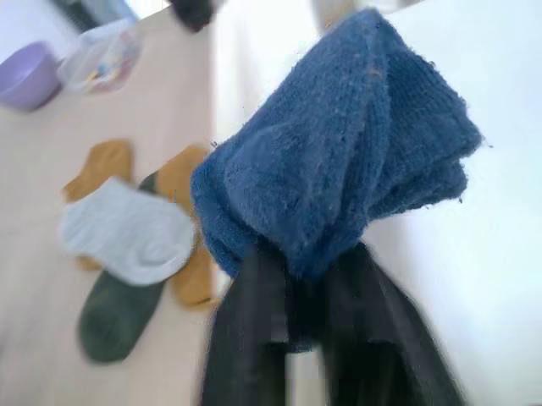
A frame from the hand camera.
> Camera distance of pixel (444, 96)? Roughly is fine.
Roughly 0.07 metres
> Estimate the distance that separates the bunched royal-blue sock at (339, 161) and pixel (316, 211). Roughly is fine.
Roughly 0.01 metres
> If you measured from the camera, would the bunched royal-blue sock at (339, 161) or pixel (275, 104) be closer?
The bunched royal-blue sock at (339, 161)
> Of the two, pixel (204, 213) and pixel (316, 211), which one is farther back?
Pixel (204, 213)
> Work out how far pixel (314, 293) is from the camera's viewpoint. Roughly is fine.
Roughly 0.07 metres
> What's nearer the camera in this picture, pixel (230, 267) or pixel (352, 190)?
Pixel (352, 190)
